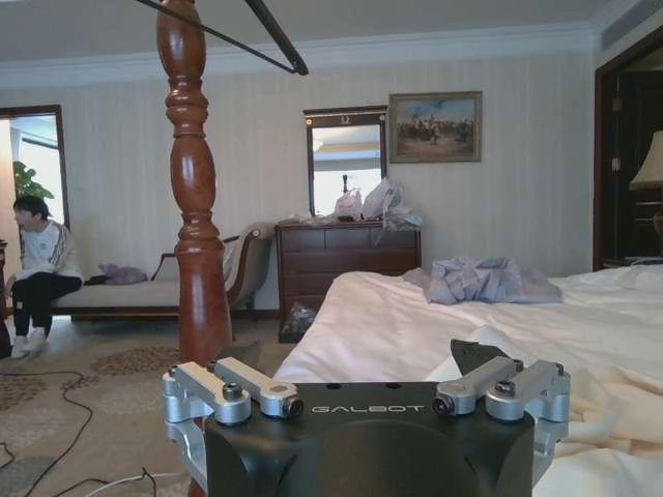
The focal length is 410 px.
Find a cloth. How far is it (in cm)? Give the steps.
Position in the image: (49, 251)
Edge pixels: (49, 222), (49, 272)
Apparent span = 272 - 222 = 50 px
Real span ≈ 40.4 cm
Depth = focal length * real span / apparent span = 410 * 40.4 / 50 = 331.3 cm
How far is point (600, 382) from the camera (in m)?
0.51
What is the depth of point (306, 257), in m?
3.32
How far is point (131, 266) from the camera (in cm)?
395.0
